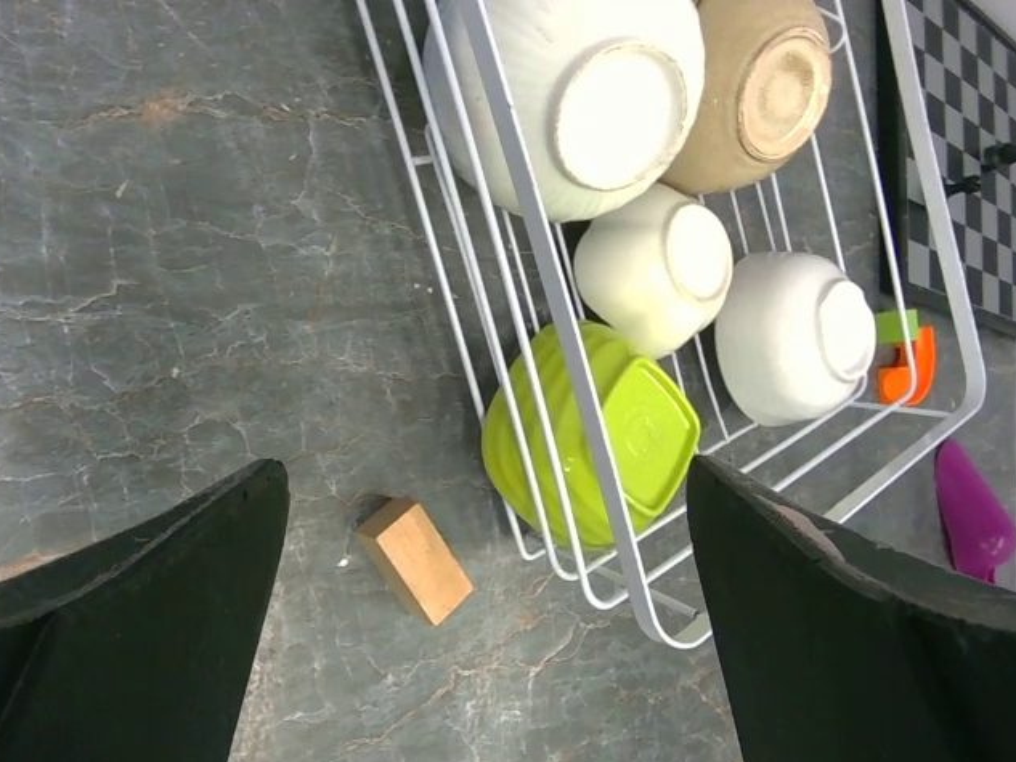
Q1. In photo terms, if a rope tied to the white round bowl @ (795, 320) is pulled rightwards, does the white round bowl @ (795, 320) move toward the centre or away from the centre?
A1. away from the centre

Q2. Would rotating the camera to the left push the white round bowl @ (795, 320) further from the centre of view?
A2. yes

